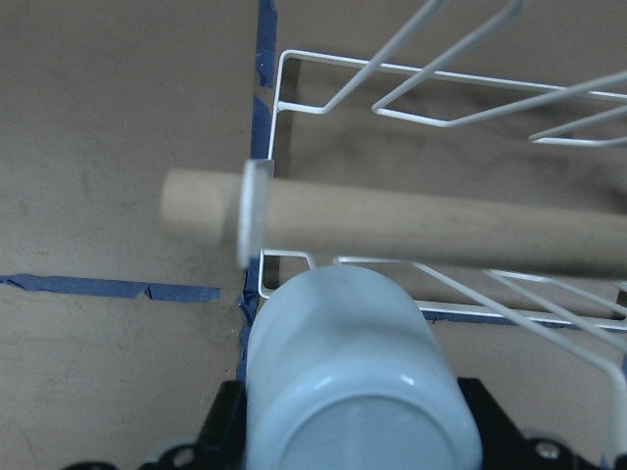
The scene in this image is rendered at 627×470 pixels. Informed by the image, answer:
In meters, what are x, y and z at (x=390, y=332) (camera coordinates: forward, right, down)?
(0.118, 0.018, 0.026)

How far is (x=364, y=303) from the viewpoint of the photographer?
0.13 meters

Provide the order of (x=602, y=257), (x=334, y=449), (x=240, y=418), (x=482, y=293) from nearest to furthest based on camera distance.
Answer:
(x=602, y=257) → (x=334, y=449) → (x=240, y=418) → (x=482, y=293)

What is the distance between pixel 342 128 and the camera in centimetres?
24.6

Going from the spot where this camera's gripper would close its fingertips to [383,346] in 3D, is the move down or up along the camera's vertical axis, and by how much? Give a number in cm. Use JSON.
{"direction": "up", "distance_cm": 3.2}

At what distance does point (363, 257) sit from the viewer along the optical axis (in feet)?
0.28

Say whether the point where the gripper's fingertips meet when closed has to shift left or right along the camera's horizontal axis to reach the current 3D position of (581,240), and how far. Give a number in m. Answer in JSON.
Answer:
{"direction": "right", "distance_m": 0.038}

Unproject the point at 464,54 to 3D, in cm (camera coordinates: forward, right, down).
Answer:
(24.4, 7.8, -9.6)

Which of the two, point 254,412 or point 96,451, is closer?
point 254,412

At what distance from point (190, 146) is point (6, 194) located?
0.339 feet

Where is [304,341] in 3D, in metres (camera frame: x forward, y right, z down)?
(0.119, -0.004, 0.029)

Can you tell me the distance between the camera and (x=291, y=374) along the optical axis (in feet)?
0.36

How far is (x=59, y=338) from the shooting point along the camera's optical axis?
0.26m

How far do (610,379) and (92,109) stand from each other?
0.34 meters

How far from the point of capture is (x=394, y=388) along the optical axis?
0.339 ft

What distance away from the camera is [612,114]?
0.25 metres

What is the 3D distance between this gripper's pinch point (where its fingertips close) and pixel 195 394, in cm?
14.2

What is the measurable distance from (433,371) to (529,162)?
18.6 cm

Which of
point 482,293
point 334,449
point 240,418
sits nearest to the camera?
point 334,449

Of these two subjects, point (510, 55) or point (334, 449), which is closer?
point (334, 449)

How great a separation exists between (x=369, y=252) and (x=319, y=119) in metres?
0.17

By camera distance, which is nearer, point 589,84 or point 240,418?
point 240,418

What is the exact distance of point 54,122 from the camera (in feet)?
0.79

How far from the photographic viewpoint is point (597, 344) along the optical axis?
27.5cm

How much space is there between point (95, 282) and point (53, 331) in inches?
1.53

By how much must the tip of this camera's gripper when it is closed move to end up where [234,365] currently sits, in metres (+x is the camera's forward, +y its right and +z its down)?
(0.107, -0.061, 0.019)

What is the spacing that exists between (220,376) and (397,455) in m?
0.18
